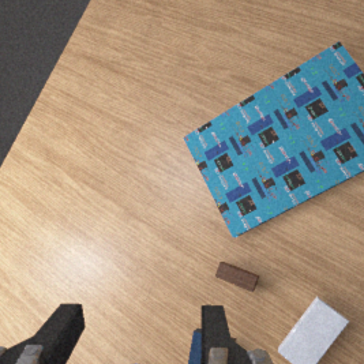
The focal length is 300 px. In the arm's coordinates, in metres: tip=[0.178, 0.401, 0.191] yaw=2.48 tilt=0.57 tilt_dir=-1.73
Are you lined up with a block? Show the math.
Block: pixel (237, 276)
Where the gripper would land: (237, 276)
Offset right in the picture ~ 0.000 m
Offset up in the picture ~ 0.001 m
Picture right, in the arm's axes = (cos(yaw), sin(yaw)) = (cos(2.48), sin(2.48)) = (-0.789, 0.614)
Picture up, in the arm's axes = (-sin(yaw), cos(yaw)) = (-0.614, -0.789)
Move = offset right * picture right + offset up * picture up = 0.000 * (-0.789, 0.614) + 0.001 * (-0.614, -0.789) = (-0.001, -0.001) m
Target = tip + move = (0.178, 0.401) + (-0.001, -0.001) = (0.177, 0.400) m
Distance to move = sqrt((-0.001)**2 + (-0.001)**2) = 0.001 m
Lined up (within 0.02 m)? 0.001 < 0.02, so yes
